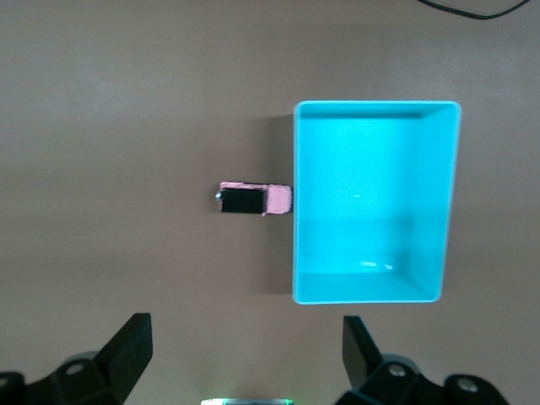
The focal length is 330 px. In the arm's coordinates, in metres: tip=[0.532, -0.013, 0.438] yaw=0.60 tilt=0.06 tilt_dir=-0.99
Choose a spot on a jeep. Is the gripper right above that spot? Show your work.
Jeep: at (253, 200)
Where the gripper would land: (263, 197)
Error right in the image ≈ -0.018 m
Error up in the image ≈ -0.006 m
Image right, in the arm's axes = (cos(yaw), sin(yaw)) = (cos(0.60), sin(0.60)) = (0.825, 0.565)
Image up, in the arm's axes = (-sin(yaw), cos(yaw)) = (-0.565, 0.825)
Move = error right × image right + error up × image up = -0.018 × (0.825, 0.565) + (-0.006) × (-0.565, 0.825) = (-0.011, -0.015) m
Target = tip + move = (0.532, -0.013) + (-0.011, -0.015) = (0.521, -0.028) m
Length of the move = √((-0.011)² + (-0.015)²) = 0.019 m
Lined up (within 0.02 m)? 0.019 < 0.02, so yes
